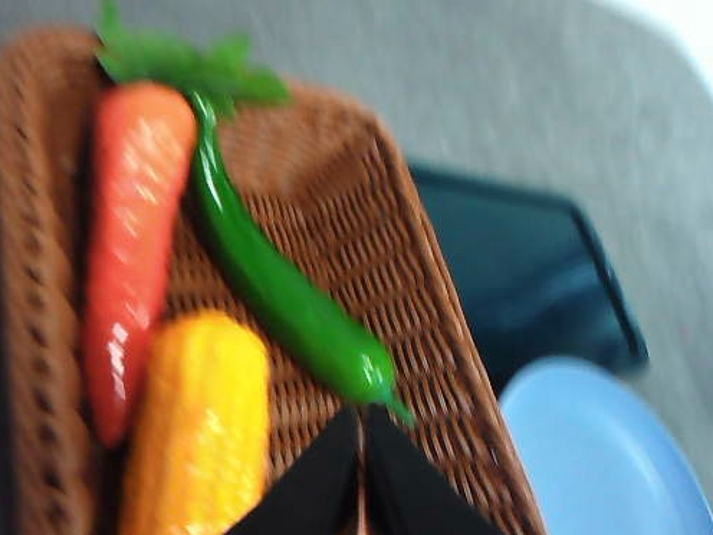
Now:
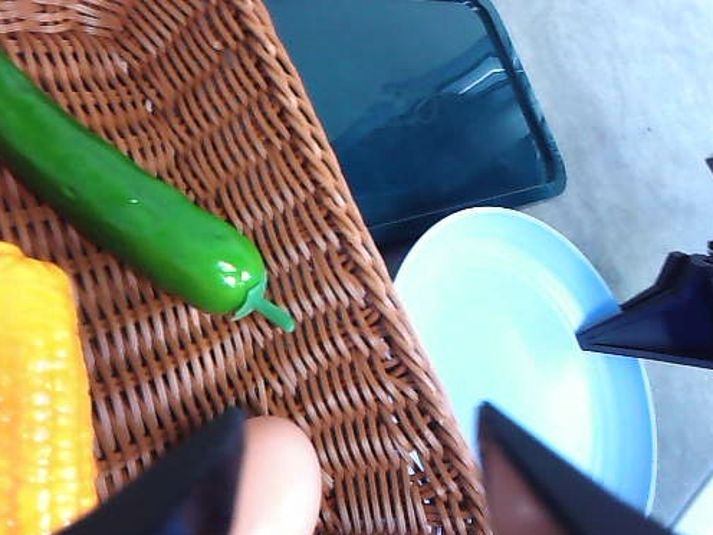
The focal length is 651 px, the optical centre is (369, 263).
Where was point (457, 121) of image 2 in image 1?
[551, 297]
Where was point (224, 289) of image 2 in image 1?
[364, 382]
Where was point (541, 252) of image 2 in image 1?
[625, 422]
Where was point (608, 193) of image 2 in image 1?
[691, 384]
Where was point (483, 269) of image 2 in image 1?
[570, 427]
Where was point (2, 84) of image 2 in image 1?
[234, 215]
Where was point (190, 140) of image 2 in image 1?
[344, 274]
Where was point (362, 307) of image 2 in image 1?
[470, 417]
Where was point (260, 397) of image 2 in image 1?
hidden
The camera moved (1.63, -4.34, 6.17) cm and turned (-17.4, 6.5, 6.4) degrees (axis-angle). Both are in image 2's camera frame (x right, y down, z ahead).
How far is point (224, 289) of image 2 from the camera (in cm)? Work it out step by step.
In image 1: (364, 382)
Lens distortion: small
Corrected for the turn = (364, 382) rotated by (17.4, -6.5, -6.4) degrees = (292, 187)
Shift in y = 187 − 289 = -102 px
Pixels from centre = 187 − 263 = -76 px
Depth = (focal length × move down − pixels from centre × move ahead) ÷ shift = (651 × (-4.34) − (-76) × 6.17) ÷ (-102) = (-2825.34 − (-468.92)) ÷ (-102) = -2356.42 ÷ (-102) = 23.1 cm
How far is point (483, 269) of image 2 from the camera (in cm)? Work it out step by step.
In image 1: (570, 427)
Lens distortion: small
Corrected for the turn = (570, 427) rotated by (17.4, -6.5, -6.4) degrees = (493, 206)
Shift in y = 206 − 269 = -63 px
Pixels from centre = 206 − 263 = -57 px
Depth = (focal length × move down − pixels from centre × move ahead) ÷ shift = (651 × (-4.34) − (-57) × 6.17) ÷ (-63) = (-2825.34 − (-351.69)) ÷ (-63) = -2473.65 ÷ (-63) = 39.3 cm
